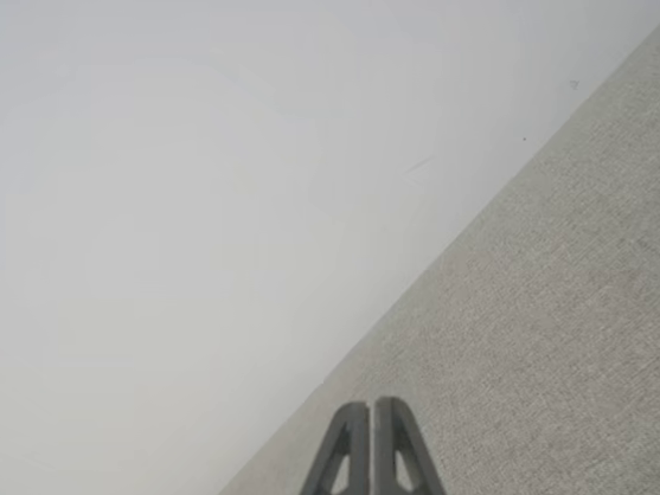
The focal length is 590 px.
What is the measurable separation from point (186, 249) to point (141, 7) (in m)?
0.193

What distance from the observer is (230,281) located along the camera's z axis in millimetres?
545

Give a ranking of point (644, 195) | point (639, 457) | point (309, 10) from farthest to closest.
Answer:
point (309, 10)
point (644, 195)
point (639, 457)

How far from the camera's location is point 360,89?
0.505m

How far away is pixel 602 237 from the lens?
27.5 centimetres

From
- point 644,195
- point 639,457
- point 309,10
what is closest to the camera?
point 639,457

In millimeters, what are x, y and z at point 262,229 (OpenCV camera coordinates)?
(-59, -15, 533)

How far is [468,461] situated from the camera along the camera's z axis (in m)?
0.252

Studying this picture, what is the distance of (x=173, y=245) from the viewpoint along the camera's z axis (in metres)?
0.530

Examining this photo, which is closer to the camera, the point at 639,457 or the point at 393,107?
the point at 639,457

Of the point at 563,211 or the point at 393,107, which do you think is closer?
the point at 563,211

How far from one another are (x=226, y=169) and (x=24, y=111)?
0.161 meters

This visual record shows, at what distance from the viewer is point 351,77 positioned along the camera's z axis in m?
0.502

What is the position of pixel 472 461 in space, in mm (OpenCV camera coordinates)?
(64, 96, 251)

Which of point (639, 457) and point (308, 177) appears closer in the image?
point (639, 457)

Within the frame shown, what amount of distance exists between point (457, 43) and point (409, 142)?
0.290ft

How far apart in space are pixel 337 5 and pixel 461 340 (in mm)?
300

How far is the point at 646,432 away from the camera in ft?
0.624

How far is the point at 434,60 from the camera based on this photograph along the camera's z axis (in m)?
0.504

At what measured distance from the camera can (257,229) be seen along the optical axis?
533 mm

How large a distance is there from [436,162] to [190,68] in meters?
0.219

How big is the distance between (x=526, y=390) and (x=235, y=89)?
13.78 inches

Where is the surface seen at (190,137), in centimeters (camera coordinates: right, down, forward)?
(-11.4, -8.9, 50.5)
